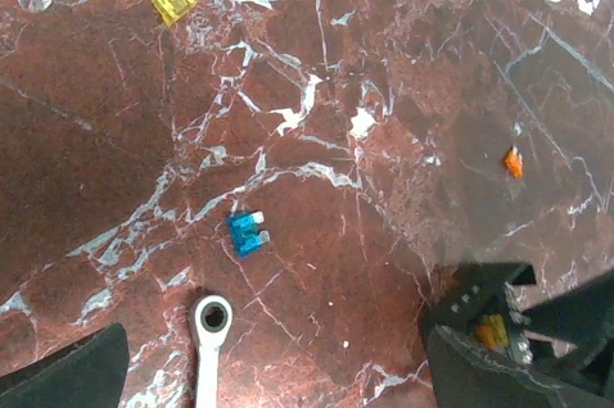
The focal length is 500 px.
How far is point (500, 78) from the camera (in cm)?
36.6
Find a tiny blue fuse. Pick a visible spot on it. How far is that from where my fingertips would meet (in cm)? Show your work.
Where the fingertips would meet: at (257, 331), depth ≈ 15.0 cm
Tiny blue fuse: at (247, 238), depth ≈ 22.9 cm
Ahead = object depth - fingertip depth = 22.9 - 15.0 = 7.9 cm
Right of the fingertips ≈ -0.8 cm
Down from the fingertips ≈ -3.3 cm
Straight-line distance = sqrt(ahead^2 + right^2 + down^2) = sqrt(7.9^2 + (-0.8)^2 + (-3.3)^2) = 8.6 cm
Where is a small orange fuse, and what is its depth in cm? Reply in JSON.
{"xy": [513, 161], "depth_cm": 37.1}
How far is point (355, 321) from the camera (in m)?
0.27
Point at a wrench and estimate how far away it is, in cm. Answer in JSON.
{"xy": [210, 320], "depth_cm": 21.8}
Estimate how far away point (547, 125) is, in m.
0.41
